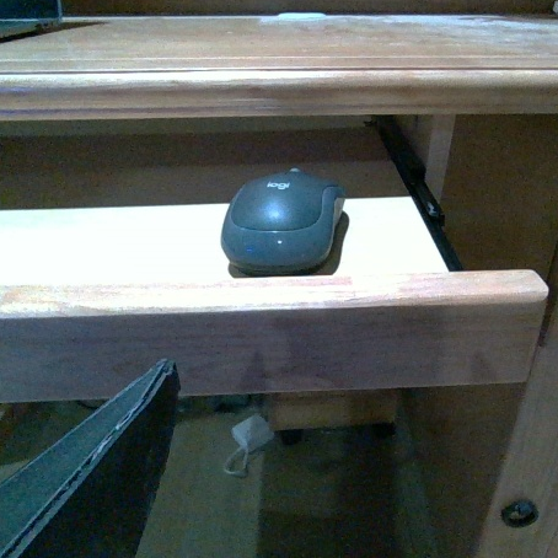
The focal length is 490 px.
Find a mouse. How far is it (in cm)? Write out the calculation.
Pixel: (282, 220)
Endpoints: (224, 221), (338, 221)
Span in the image = 338 − 224 = 114 px
Actual span ≈ 5.7 cm
Depth = focal length × actual span / span in the image = 490 × 5.7 / 114 = 24.5 cm
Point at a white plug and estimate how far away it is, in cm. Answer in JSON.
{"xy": [248, 440], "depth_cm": 113.2}
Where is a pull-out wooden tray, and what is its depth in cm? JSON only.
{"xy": [236, 301], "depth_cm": 19.6}
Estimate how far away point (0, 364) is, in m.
0.201
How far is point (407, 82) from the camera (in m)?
0.293
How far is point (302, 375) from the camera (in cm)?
21.1
